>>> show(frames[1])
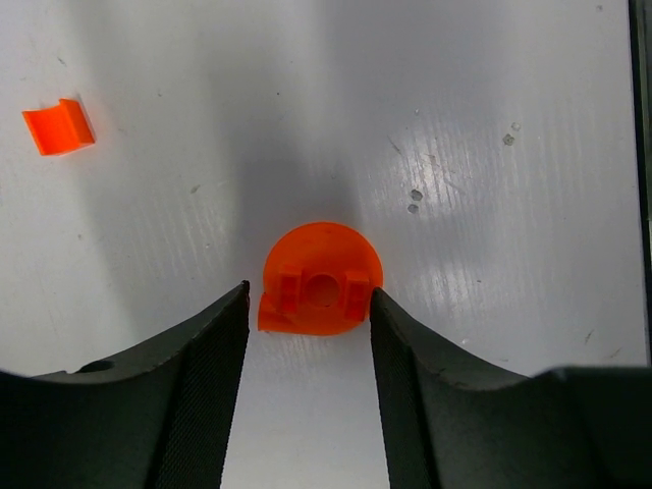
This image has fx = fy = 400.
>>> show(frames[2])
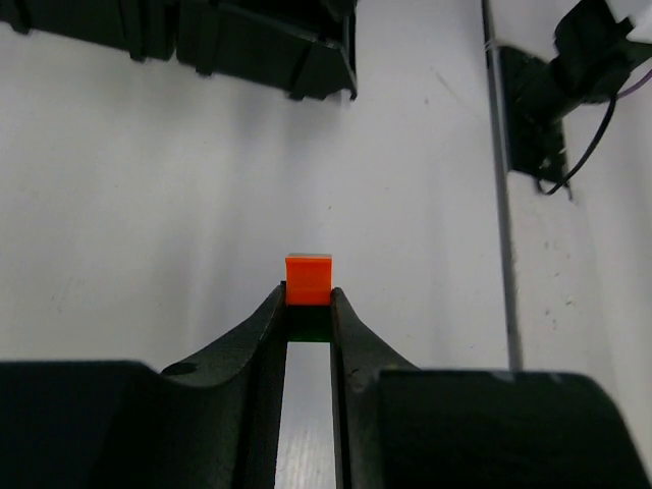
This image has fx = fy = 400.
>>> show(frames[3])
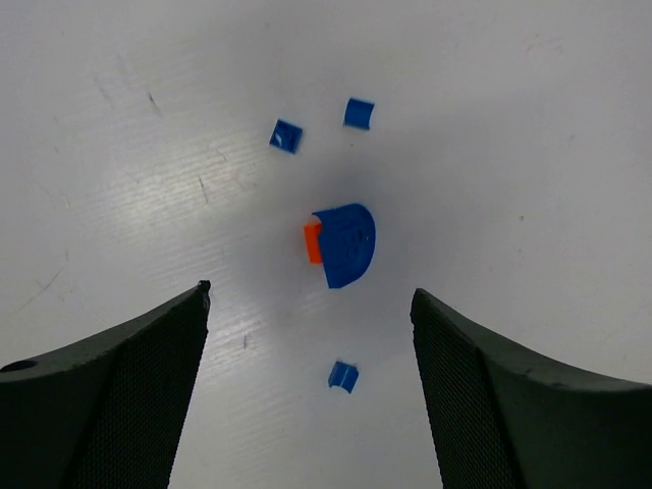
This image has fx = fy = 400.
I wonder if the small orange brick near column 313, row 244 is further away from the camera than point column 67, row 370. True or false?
true
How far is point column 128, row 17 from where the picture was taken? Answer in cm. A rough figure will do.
22 centimeters from the camera.
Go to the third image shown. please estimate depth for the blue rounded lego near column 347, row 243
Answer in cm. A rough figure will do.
The depth is 23 centimeters.
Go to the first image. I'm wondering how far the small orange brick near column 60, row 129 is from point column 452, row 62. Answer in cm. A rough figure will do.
Roughly 14 centimeters.
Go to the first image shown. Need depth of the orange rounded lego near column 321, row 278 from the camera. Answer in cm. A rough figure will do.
The orange rounded lego near column 321, row 278 sits about 15 centimeters away.
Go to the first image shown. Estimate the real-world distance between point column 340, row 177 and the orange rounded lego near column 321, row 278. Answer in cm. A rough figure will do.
About 4 centimeters.
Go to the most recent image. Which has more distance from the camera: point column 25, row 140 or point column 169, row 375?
That would be point column 25, row 140.
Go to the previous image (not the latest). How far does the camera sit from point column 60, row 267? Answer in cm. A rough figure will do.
28 centimeters, roughly.
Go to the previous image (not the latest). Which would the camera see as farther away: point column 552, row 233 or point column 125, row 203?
Point column 552, row 233 is farther.
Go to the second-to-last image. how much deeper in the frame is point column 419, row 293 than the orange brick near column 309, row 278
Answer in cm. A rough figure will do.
Just about 24 centimeters.
